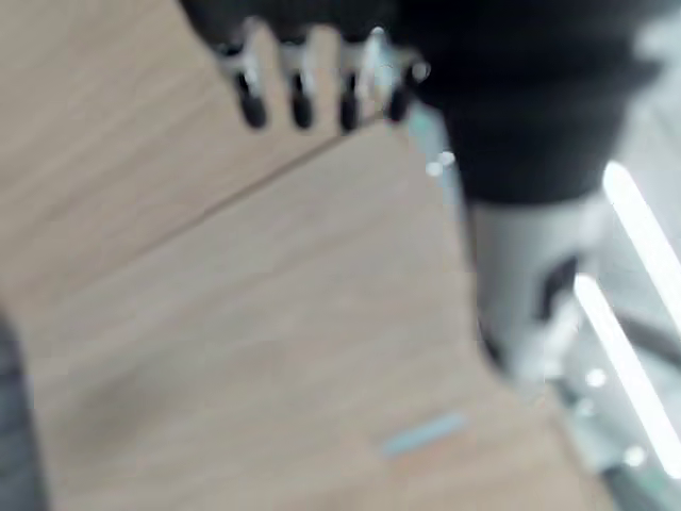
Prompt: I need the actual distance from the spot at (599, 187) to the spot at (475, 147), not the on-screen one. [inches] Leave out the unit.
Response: 1.2

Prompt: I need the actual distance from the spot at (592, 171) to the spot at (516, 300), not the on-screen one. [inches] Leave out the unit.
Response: 1.7

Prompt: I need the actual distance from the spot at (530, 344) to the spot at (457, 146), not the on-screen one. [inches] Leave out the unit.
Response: 2.9

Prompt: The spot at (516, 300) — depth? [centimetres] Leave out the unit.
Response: 9.8

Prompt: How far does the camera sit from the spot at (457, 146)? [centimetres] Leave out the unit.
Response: 7.0

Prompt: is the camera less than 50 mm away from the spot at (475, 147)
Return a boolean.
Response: False

